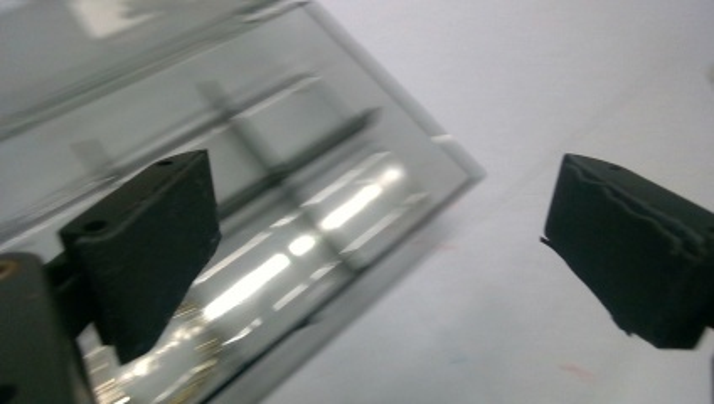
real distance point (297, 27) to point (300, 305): 16.7 cm
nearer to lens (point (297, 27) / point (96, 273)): point (96, 273)
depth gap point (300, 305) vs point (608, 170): 8.6 cm
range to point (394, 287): 17.0 cm
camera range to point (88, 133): 18.0 cm
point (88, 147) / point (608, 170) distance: 21.1 cm
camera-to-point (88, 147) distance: 17.7 cm
